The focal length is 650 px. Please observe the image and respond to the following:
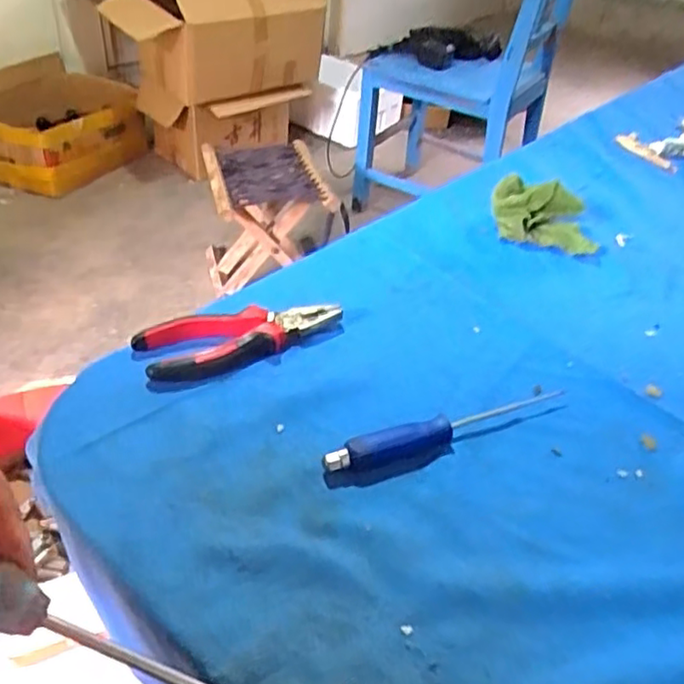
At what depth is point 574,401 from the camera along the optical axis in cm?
49.1

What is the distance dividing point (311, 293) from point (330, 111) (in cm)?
190.1

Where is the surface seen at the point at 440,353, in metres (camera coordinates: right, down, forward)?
(0.078, 0.009, 0.522)

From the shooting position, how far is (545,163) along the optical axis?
2.691 feet

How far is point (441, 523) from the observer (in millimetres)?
399

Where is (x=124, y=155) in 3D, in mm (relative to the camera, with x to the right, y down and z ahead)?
(-700, -601, 2107)

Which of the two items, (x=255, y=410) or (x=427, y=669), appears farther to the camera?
(x=255, y=410)

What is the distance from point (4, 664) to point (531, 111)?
1.87m

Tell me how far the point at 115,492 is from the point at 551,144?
756 mm

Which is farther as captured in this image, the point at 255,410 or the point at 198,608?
the point at 255,410

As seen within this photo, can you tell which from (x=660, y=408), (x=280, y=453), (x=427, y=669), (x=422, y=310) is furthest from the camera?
(x=422, y=310)

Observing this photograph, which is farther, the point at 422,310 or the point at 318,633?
the point at 422,310

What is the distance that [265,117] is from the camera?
2.23 m

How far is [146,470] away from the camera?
1.366 feet

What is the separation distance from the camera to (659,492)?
432mm

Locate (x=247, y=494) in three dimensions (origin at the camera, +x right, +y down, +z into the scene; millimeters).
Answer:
(-59, 95, 407)

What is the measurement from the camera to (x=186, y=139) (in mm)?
2107

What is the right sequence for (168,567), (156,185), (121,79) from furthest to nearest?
1. (121,79)
2. (156,185)
3. (168,567)

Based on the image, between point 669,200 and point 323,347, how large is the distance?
51.2cm

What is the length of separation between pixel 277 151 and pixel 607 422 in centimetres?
124.4

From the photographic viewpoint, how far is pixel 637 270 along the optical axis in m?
0.64

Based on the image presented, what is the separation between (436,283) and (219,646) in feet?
1.20

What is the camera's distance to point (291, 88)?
2113mm
